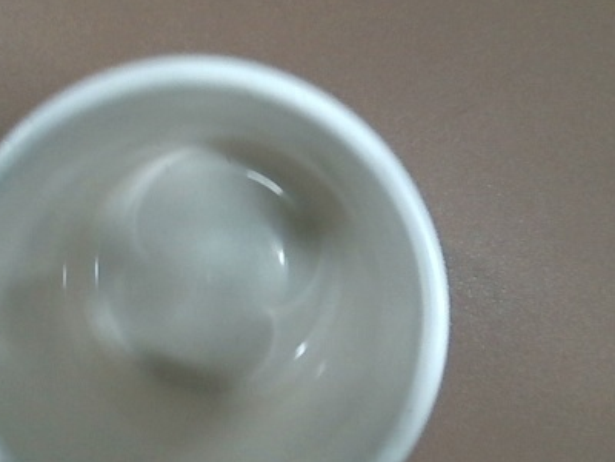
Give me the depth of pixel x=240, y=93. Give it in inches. 6.7 in.
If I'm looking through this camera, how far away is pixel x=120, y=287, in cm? 17.0 cm.
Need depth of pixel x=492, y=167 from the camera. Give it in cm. 19.8 cm.
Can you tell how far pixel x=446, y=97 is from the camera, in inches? 7.7 in.
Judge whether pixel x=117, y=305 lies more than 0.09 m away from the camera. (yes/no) Yes.
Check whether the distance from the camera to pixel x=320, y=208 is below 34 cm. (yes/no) Yes.
